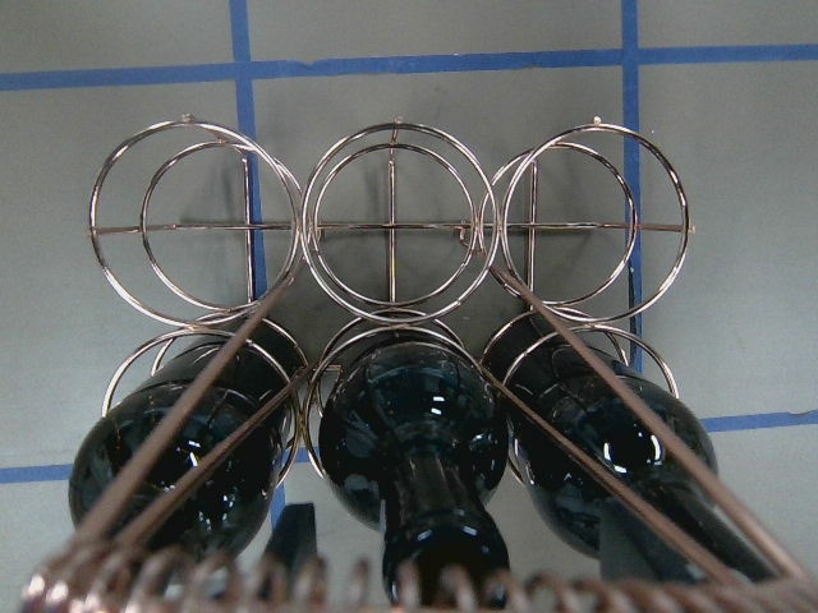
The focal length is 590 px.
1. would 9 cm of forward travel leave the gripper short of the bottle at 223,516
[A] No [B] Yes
[A] No
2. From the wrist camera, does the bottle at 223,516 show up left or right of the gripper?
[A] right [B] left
[B] left
